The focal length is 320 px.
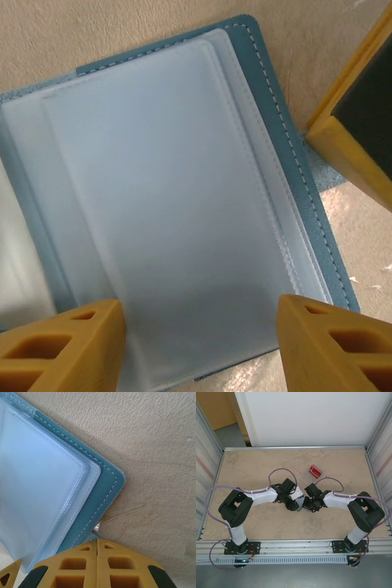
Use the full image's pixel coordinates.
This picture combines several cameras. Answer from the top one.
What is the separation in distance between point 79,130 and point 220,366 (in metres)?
0.086

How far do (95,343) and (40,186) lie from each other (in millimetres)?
49

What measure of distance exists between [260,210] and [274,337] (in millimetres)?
41

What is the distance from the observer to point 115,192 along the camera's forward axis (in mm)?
96

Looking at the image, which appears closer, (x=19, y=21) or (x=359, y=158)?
(x=359, y=158)

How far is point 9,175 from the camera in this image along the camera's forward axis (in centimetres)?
9.4

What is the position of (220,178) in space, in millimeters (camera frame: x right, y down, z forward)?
(8, -5, 99)

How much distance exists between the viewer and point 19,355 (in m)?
0.067

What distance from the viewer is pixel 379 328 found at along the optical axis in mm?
71

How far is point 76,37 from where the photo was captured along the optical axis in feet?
0.323

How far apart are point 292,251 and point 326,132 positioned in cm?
4.4

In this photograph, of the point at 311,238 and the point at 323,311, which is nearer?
the point at 323,311

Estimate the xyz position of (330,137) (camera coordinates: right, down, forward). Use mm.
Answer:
(30, -13, 72)

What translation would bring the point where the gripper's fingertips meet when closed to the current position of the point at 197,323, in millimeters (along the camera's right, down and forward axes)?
(0, 6, 5)

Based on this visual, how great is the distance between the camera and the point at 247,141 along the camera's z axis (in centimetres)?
10.0

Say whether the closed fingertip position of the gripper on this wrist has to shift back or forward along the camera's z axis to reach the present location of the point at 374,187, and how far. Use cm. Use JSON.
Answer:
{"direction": "back", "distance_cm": 1.9}

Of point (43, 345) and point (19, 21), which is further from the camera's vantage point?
point (19, 21)

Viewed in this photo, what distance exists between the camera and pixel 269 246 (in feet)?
0.334

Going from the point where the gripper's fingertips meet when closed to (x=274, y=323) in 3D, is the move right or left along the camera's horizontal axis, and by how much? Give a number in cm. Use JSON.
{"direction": "right", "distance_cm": 2.5}

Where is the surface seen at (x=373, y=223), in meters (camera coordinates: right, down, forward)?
(0.063, 0.010, 0.112)

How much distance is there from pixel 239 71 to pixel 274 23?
25mm

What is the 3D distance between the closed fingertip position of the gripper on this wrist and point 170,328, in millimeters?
12

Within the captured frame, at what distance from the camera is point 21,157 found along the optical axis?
0.094 m

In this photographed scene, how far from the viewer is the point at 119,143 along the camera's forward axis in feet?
0.313
